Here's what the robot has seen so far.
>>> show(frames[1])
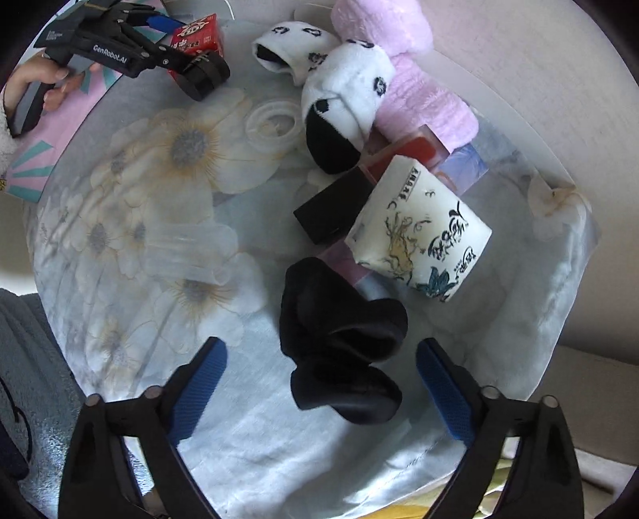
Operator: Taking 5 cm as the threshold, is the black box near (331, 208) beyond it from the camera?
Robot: yes
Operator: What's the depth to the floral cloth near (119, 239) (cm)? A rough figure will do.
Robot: The floral cloth near (119, 239) sits about 13 cm away.
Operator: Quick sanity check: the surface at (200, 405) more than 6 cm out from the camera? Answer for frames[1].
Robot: yes
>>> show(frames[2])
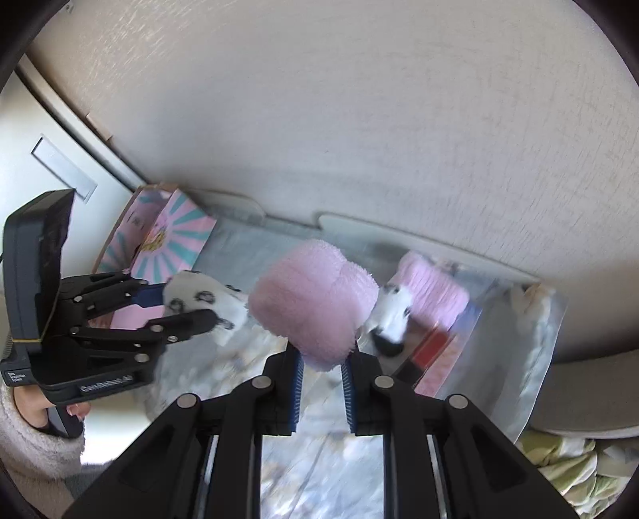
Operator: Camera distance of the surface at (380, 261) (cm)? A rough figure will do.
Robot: Somewhere near 29 cm.
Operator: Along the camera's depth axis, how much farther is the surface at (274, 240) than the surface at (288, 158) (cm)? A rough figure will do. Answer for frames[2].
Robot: The surface at (274, 240) sits 10 cm further back.
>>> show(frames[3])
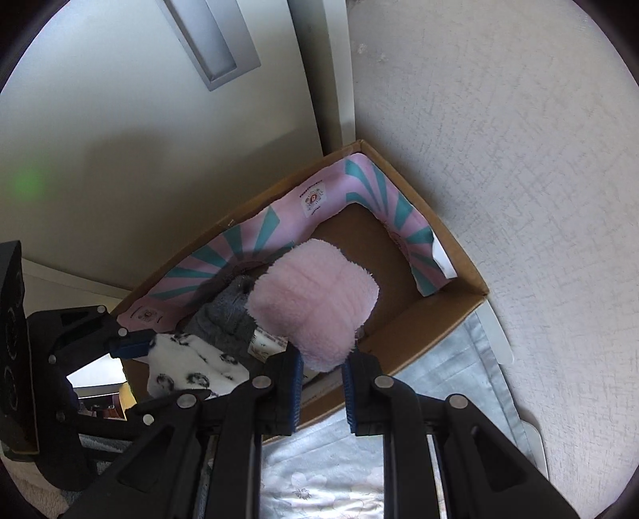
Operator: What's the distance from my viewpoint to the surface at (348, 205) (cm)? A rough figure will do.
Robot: 26 cm from the camera.
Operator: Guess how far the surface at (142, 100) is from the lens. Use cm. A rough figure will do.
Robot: Somewhere near 10 cm.
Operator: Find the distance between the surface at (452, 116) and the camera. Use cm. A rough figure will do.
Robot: The camera is 13 cm from the surface at (452, 116).
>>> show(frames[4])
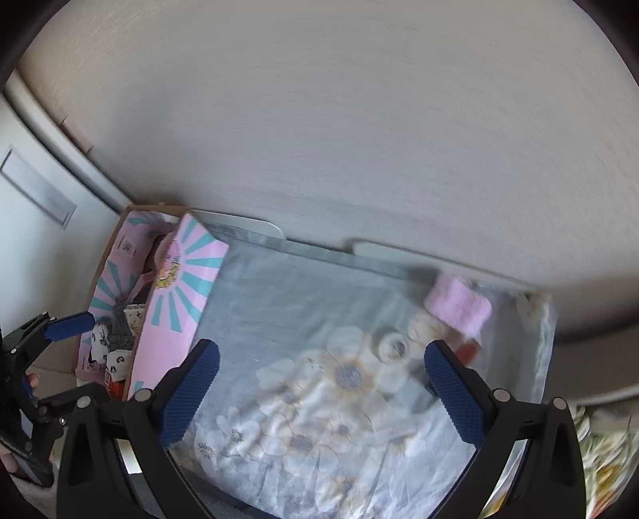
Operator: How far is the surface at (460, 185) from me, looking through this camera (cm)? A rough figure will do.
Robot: I'd estimate 16 cm.
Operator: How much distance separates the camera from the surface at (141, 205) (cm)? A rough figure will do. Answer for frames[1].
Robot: The camera is 14 cm from the surface at (141, 205).
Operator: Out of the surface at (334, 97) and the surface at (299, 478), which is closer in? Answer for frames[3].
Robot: The surface at (334, 97) is the nearer one.
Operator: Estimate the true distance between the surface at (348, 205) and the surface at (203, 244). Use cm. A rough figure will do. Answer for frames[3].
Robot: I get 16 cm.
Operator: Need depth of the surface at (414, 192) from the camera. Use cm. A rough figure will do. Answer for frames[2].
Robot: It's roughly 21 cm from the lens.
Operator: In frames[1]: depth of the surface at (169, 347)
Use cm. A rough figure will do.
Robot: 13 cm from the camera.
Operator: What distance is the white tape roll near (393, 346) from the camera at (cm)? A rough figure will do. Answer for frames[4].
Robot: Around 27 cm.
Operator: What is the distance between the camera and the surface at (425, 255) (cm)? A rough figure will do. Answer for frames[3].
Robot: 20 cm or so.
